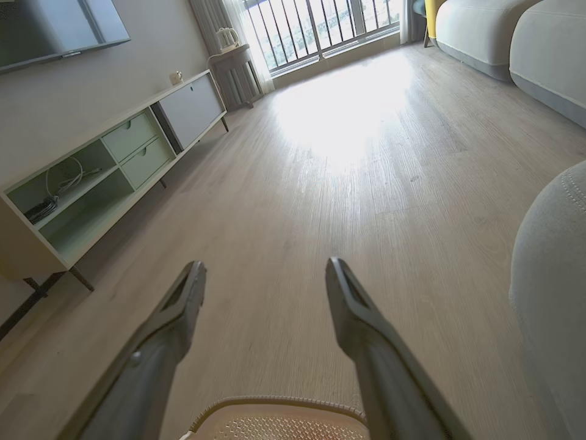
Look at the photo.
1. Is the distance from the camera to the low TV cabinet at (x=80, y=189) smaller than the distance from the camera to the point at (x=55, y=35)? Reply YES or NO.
YES
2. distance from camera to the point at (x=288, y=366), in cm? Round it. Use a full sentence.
Relative to the camera, the point at (x=288, y=366) sits at a depth of 66 cm.
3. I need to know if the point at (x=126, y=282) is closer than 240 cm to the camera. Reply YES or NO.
YES
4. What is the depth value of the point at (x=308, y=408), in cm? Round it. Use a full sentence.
In camera coordinates, the point at (x=308, y=408) has a depth of 44 cm.
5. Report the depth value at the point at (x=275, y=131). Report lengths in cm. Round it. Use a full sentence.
The z-distance from the camera to the point at (x=275, y=131) is 214 cm.
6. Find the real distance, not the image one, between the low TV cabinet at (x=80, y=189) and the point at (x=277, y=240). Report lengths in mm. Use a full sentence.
Between the low TV cabinet at (x=80, y=189) and the point at (x=277, y=240), the distance is 910 mm.
